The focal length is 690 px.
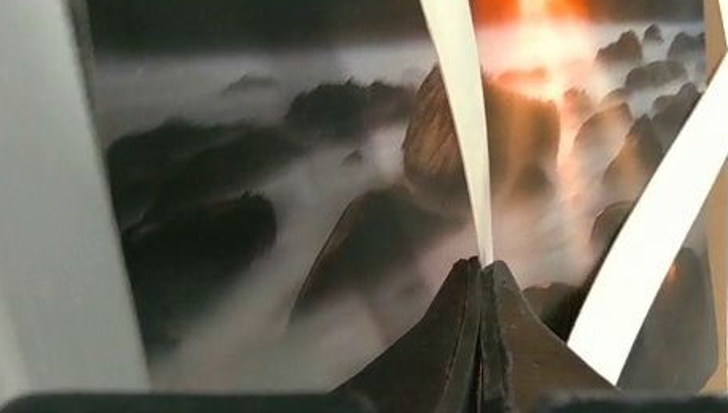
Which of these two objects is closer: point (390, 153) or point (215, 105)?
point (215, 105)

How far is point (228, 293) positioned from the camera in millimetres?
157

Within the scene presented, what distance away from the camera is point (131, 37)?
0.456 ft

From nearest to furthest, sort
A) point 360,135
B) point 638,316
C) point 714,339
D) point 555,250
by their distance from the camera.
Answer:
point 360,135
point 555,250
point 638,316
point 714,339

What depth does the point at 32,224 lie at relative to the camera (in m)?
0.119

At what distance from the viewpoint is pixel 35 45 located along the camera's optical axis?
0.114 meters

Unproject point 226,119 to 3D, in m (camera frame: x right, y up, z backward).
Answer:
(-0.028, 0.019, -0.154)

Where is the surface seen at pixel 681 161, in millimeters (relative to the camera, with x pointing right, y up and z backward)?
(152, 22, -310)

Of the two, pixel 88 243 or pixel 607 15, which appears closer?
pixel 88 243

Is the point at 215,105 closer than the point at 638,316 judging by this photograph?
Yes

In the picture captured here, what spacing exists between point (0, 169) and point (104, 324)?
0.030 metres

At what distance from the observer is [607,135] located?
0.261 metres

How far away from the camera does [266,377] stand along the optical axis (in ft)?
0.544

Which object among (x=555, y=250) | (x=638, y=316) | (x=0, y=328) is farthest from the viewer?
(x=638, y=316)

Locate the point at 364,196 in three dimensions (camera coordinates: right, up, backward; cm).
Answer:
(0.1, 0.3, -18.1)

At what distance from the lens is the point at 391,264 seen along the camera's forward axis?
19.0cm

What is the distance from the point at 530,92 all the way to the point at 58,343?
0.521ft

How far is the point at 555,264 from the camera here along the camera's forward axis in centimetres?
24.3

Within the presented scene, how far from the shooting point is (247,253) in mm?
159

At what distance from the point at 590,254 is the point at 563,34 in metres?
0.086

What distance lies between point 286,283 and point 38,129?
0.067 m

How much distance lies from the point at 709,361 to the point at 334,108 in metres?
0.286

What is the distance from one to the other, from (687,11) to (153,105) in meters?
0.262
